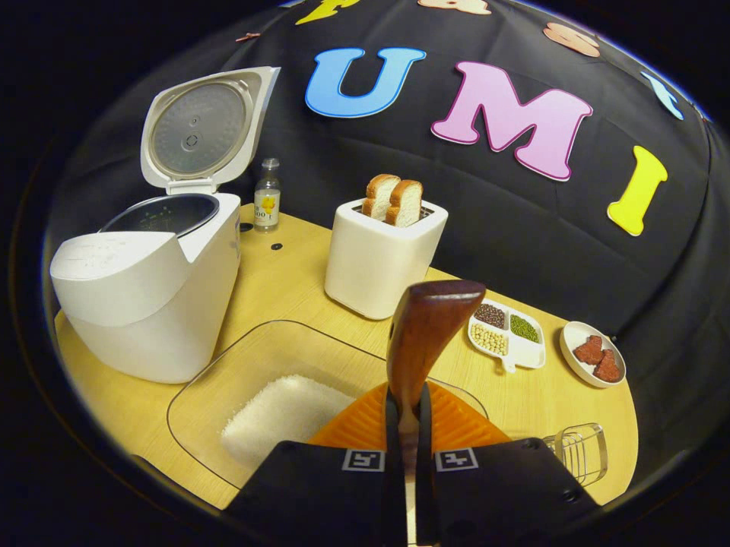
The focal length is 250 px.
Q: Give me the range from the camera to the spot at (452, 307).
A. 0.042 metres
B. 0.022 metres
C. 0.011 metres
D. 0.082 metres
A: D
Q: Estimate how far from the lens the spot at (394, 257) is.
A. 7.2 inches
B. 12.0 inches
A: B
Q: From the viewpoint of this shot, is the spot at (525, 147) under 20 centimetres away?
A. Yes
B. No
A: B
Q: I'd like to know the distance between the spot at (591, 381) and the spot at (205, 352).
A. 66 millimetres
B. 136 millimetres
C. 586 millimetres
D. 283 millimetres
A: C
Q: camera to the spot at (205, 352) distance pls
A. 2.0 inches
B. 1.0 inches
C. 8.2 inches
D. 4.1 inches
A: C
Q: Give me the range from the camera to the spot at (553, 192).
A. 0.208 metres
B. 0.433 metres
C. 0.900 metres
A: B
